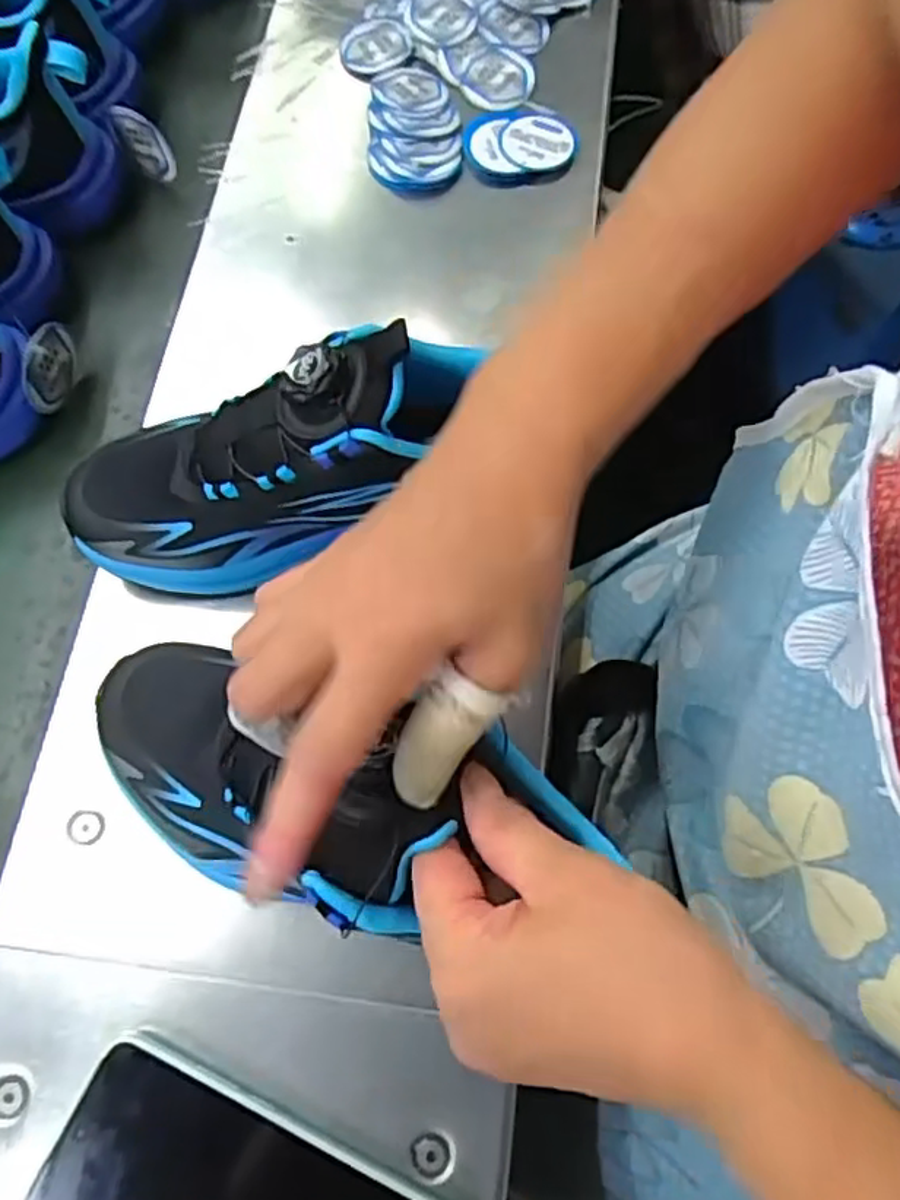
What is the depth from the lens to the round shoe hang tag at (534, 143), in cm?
52.5
